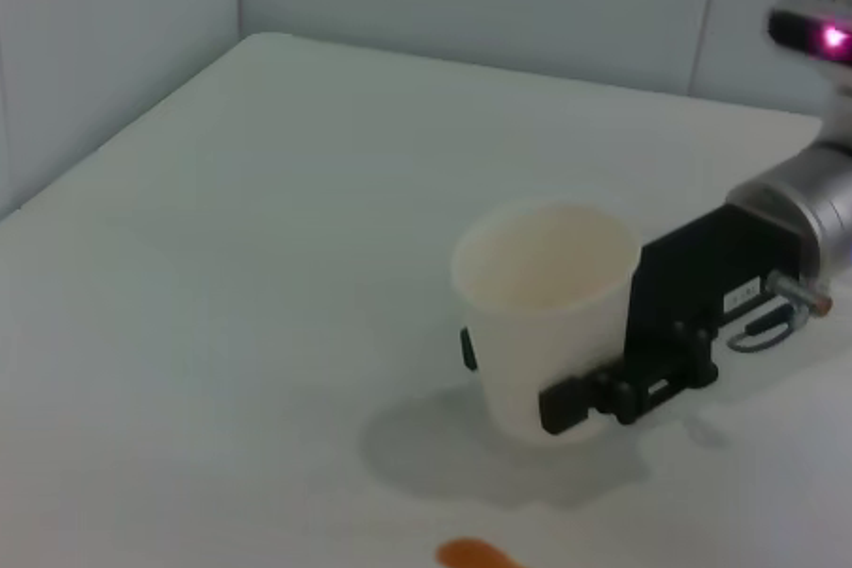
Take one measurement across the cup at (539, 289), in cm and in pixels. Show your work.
True size ≈ 10.5 cm
Edges: (515, 437), (554, 200)
Size in pixels = √((554 − 515)² + (437 − 200)²) = 240 px
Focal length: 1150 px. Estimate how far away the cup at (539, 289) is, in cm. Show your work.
Distance from the camera = focal length × true size ÷ size in pixels = 1150 × 10.5 ÷ 240 = 50.3 cm
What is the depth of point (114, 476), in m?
0.495
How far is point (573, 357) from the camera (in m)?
0.464
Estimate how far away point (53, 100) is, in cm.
73.2
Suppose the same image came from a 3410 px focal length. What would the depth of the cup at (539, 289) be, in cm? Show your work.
Distance from the camera = focal length × true size ÷ size in pixels = 3410 × 10.5 ÷ 240 = 149.2 cm
